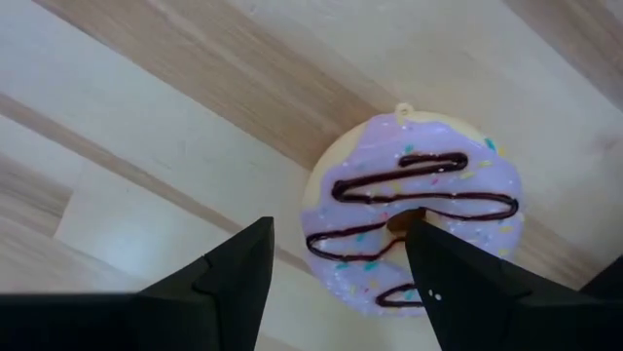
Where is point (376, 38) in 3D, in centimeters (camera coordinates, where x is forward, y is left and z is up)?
(11.2, -2.3, 5.0)

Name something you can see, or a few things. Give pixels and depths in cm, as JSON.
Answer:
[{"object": "purple-iced donut", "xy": [428, 180], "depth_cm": 10.5}]

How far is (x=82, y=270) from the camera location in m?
0.145

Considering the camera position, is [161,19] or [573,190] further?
[573,190]

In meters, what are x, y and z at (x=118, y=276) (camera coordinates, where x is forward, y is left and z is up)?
(0.147, 0.091, -0.046)

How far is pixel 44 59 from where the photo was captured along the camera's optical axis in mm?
110

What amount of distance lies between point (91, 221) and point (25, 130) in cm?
4.3

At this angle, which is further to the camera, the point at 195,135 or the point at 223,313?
the point at 195,135

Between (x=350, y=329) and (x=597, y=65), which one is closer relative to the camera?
(x=597, y=65)

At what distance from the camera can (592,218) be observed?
14.6cm

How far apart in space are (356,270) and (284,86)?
0.239 ft

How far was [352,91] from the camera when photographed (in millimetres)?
119

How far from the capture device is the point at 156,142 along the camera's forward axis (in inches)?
4.86

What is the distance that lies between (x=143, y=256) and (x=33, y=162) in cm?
5.7

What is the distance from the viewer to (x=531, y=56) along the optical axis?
0.117 metres

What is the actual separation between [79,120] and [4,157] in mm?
35

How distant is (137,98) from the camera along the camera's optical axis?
11.7 centimetres

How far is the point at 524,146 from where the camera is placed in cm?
13.1
